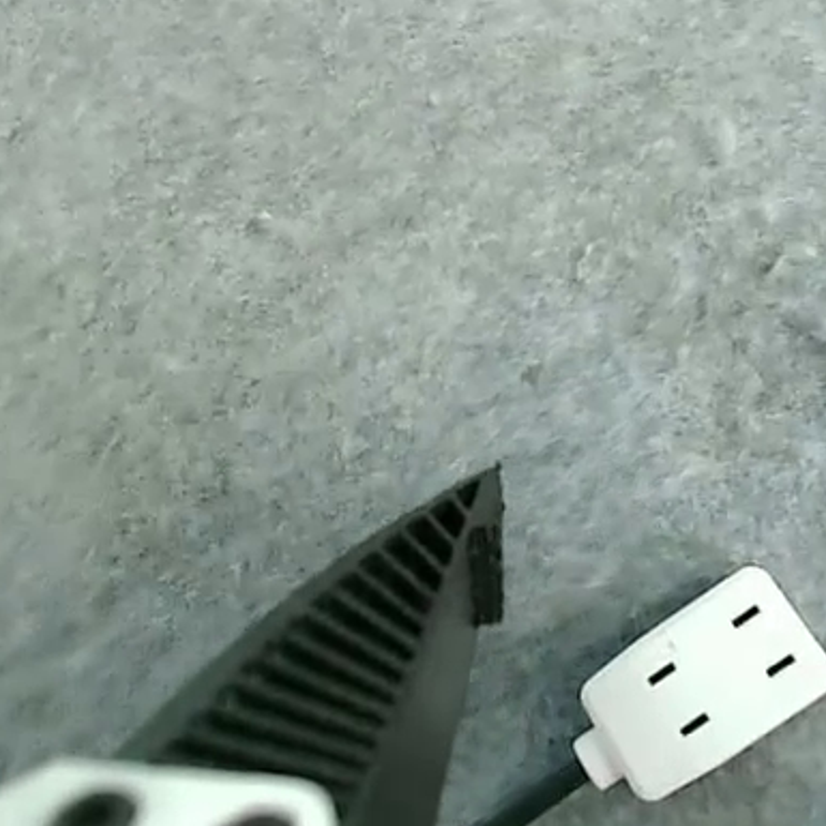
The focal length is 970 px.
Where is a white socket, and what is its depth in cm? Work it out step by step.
Location: (709, 685)
Edges: (585, 767), (800, 619)
Apparent size = sqrt((800 - 585)**2 + (767 - 619)**2) = 261 px
Real size ~ 5.5 cm
Distance = focal length * real size / apparent size = 970 * 5.5 / 261 = 20.4 cm
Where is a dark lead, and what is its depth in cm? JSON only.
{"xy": [518, 816], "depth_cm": 21.3}
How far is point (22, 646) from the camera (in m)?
0.25
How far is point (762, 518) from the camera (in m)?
0.23
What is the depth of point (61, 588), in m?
0.26
